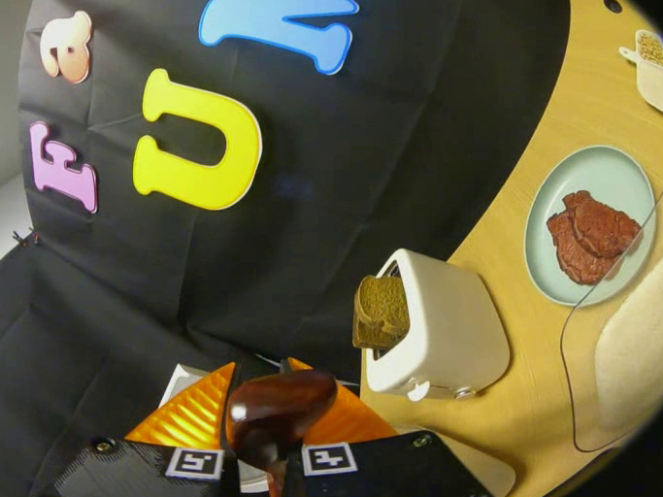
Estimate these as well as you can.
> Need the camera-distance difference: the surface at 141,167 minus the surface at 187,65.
about 14.5 centimeters
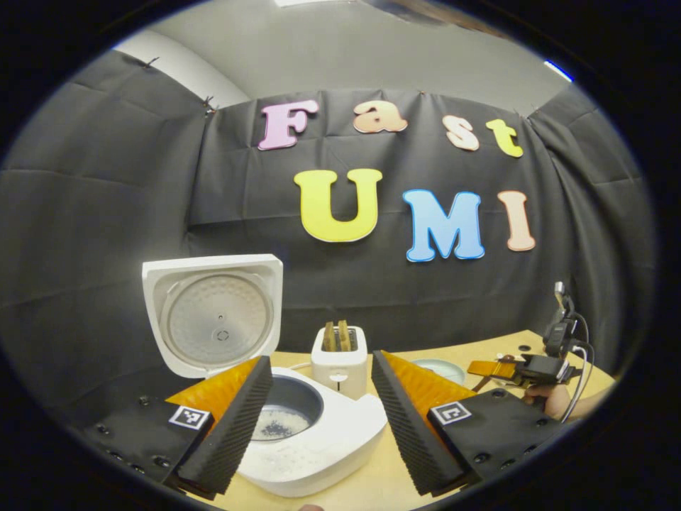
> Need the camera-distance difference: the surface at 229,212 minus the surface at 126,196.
about 35.2 centimeters
